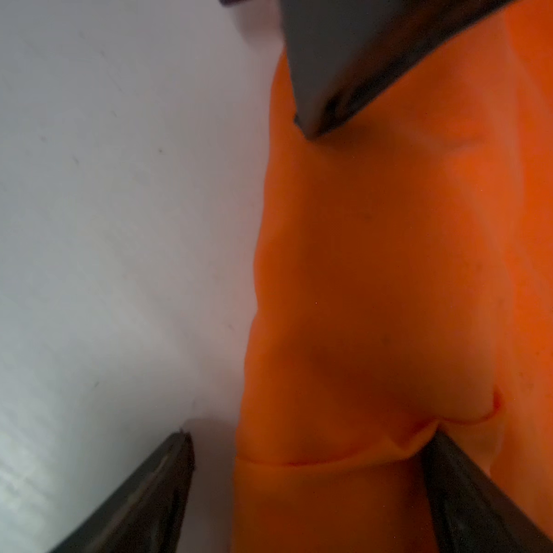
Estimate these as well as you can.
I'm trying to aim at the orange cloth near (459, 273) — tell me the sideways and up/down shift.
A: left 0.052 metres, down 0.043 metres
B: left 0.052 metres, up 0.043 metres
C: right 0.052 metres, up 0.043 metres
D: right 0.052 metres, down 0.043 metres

C

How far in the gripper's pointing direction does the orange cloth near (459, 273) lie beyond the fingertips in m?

0.029 metres

